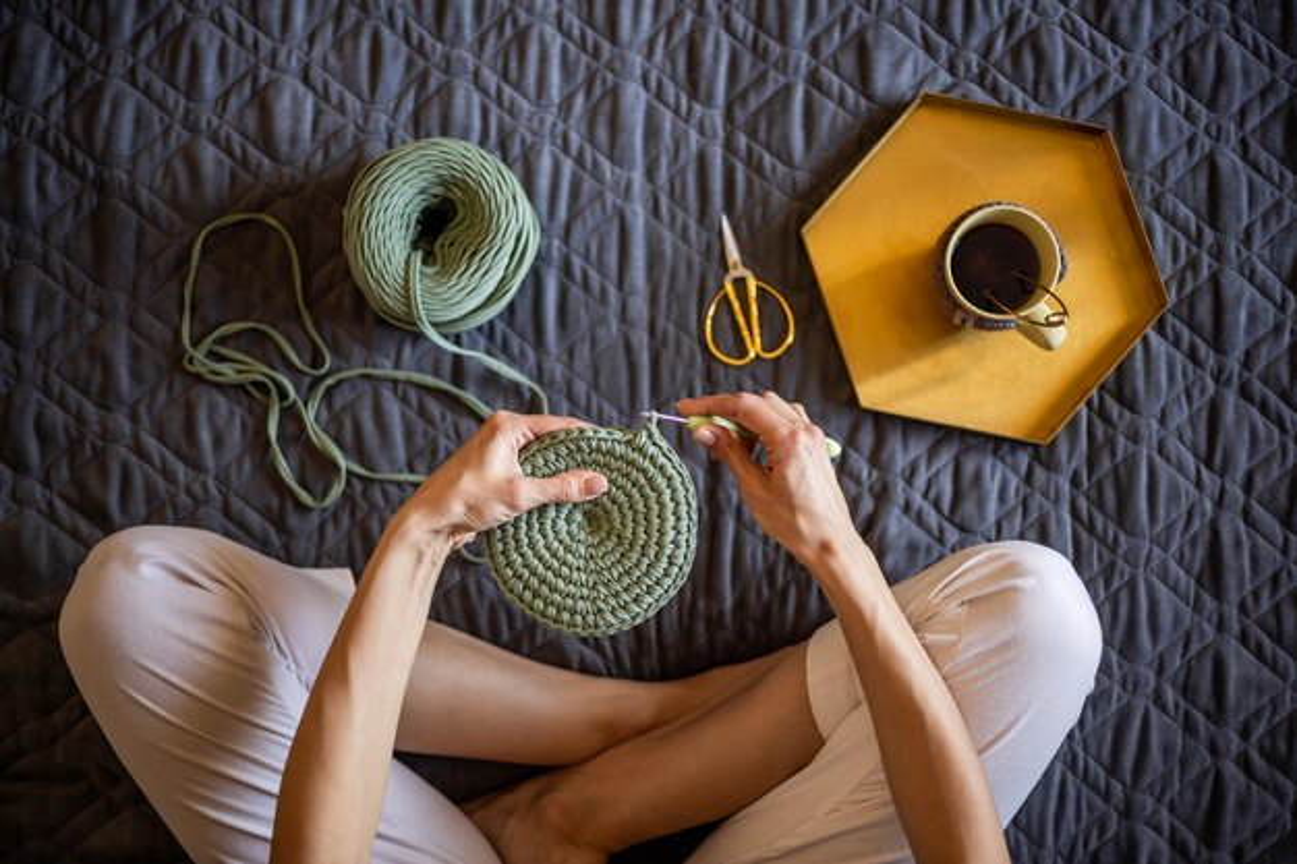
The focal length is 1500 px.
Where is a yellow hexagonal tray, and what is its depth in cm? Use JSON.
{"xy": [910, 301], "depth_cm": 109.1}
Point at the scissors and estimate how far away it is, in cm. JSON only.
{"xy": [740, 315], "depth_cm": 108.8}
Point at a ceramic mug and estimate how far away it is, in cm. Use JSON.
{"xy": [1003, 272], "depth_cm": 106.0}
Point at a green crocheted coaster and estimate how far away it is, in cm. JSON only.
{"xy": [599, 533], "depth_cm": 94.5}
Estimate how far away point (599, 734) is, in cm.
105.5
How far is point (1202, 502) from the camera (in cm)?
110.0
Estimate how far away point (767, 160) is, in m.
1.109
